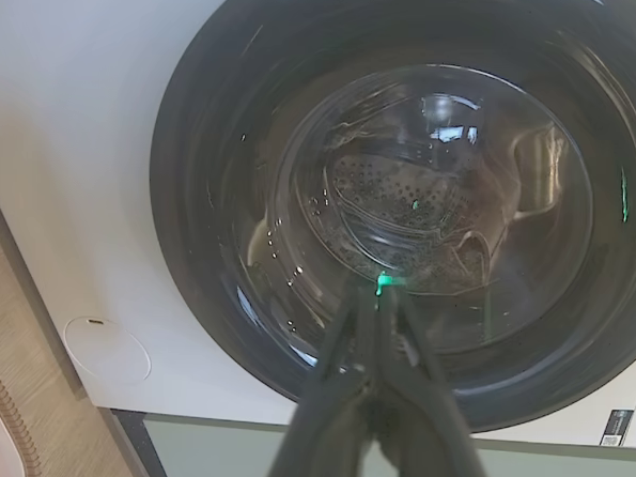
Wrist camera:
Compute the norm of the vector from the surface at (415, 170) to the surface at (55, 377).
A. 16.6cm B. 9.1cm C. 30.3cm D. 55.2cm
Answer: D. 55.2cm
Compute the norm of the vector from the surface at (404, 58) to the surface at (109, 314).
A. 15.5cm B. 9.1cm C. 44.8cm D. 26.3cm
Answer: C. 44.8cm
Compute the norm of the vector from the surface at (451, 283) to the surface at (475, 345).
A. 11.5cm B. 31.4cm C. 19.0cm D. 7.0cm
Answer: D. 7.0cm
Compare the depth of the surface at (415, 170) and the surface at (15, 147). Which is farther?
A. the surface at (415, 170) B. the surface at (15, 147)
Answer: B. the surface at (15, 147)
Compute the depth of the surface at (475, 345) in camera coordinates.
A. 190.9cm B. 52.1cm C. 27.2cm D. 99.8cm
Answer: B. 52.1cm
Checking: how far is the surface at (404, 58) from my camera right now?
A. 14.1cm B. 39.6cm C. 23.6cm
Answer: B. 39.6cm
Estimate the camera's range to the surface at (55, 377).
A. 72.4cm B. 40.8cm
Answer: A. 72.4cm
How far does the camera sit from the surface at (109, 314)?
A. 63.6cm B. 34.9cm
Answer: A. 63.6cm
